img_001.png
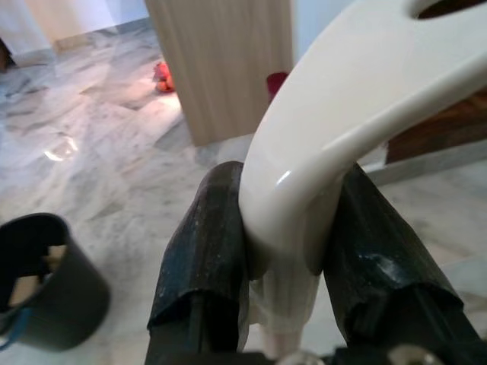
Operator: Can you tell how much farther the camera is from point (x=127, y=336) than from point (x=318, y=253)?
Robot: 0.771 m
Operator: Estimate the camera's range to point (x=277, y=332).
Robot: 0.106 m
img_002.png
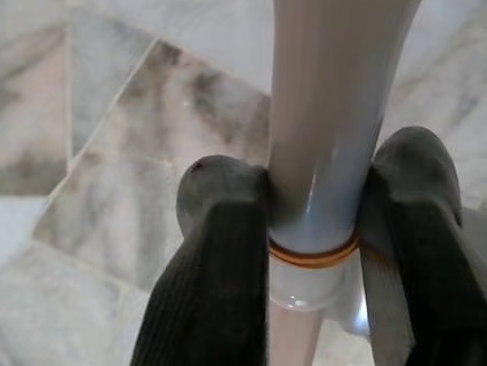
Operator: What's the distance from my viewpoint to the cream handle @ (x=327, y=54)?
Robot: 0.067 m
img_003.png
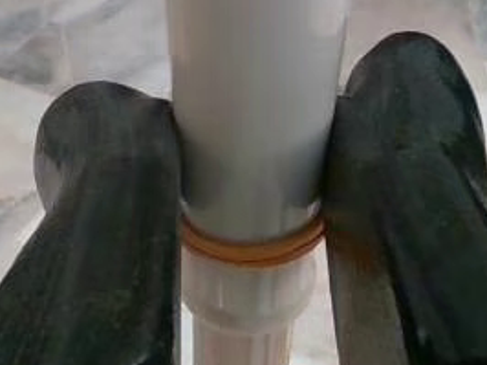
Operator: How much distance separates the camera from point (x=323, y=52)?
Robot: 0.083 m
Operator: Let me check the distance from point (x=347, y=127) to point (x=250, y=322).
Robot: 0.039 m
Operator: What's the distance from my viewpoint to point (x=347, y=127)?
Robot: 0.093 m
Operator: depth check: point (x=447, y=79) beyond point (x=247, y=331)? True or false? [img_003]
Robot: false
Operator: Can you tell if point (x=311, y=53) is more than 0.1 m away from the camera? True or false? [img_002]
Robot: false
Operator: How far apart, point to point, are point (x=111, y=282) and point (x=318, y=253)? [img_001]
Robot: 0.993 m
